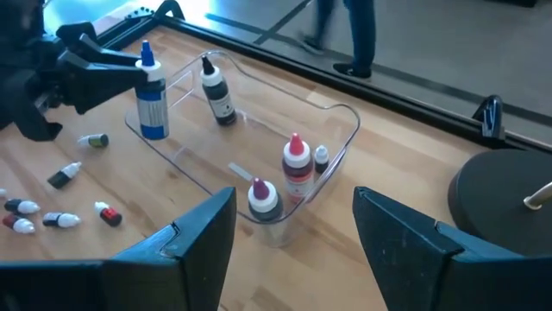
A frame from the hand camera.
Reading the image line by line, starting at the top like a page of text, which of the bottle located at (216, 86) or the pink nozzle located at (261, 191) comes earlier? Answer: The bottle
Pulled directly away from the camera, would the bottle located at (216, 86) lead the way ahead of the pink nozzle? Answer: Yes
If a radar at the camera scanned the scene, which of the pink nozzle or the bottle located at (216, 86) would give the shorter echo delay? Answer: The pink nozzle
